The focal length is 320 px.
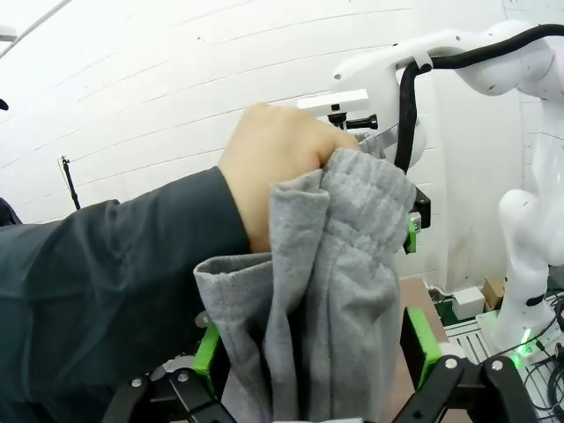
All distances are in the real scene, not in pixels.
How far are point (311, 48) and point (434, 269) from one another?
1.43m

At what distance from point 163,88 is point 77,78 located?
25.99 inches

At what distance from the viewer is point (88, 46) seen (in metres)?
1.53

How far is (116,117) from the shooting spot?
1673mm

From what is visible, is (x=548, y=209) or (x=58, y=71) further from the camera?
(x=58, y=71)

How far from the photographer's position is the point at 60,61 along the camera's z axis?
61.82 inches

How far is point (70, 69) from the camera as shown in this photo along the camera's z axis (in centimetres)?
158.9

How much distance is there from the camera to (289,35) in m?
1.45

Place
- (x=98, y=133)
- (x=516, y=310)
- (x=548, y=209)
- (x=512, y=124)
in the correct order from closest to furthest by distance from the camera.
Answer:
(x=548, y=209), (x=516, y=310), (x=512, y=124), (x=98, y=133)

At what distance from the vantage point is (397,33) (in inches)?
54.28

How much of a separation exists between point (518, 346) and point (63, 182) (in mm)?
2532

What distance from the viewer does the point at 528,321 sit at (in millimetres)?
567

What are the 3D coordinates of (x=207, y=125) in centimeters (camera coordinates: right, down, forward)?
(-39.4, -48.3, 163.7)

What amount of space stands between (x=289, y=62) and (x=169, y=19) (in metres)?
0.72

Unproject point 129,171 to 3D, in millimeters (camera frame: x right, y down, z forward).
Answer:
(-913, -267, 1772)

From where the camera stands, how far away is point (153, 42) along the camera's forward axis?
150.7 centimetres

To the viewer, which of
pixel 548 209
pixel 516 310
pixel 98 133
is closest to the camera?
pixel 548 209

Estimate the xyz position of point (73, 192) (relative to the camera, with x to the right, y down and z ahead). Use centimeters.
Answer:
(-118.0, -13.1, 154.7)

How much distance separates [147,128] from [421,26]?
161.0 centimetres

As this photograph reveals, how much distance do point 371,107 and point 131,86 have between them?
66.09 inches

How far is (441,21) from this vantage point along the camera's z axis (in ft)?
4.32

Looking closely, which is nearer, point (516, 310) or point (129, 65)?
point (516, 310)
